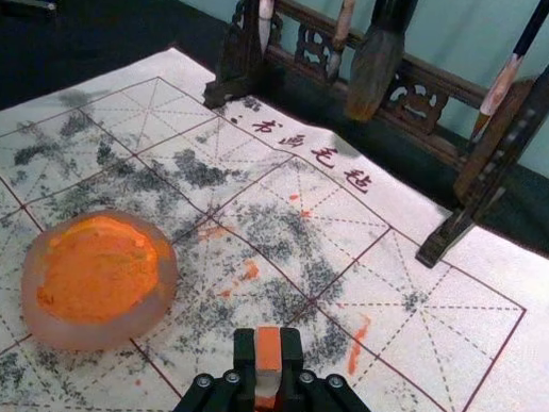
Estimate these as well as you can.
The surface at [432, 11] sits 39 cm from the camera.
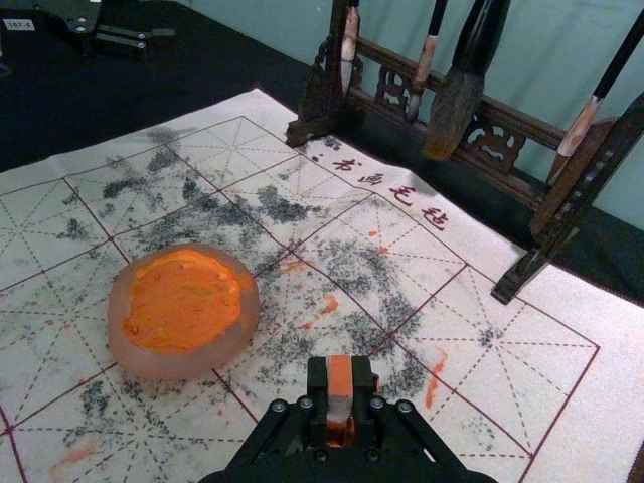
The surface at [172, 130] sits 42 cm from the camera.
